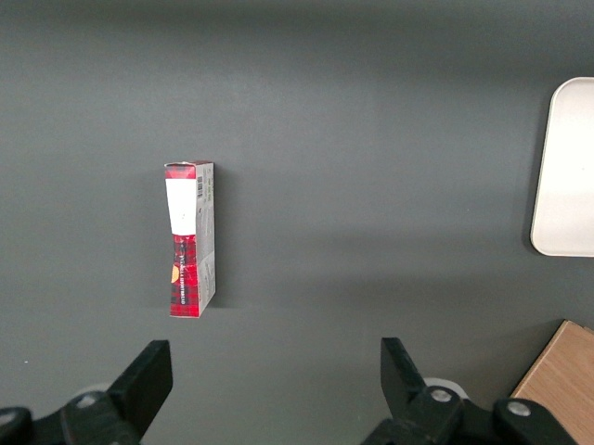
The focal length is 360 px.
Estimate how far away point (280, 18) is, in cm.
48.1
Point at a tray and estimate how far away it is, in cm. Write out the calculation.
Pixel: (566, 177)
Edges: (561, 84), (561, 256)
Size in pixels = 256 - 84 = 172 px
Actual size ≈ 25.0 cm
Distance from the camera = focal length · actual size / size in pixels = 360 · 25.0 / 172 = 52.3 cm
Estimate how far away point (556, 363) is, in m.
0.547
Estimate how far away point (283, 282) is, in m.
0.553
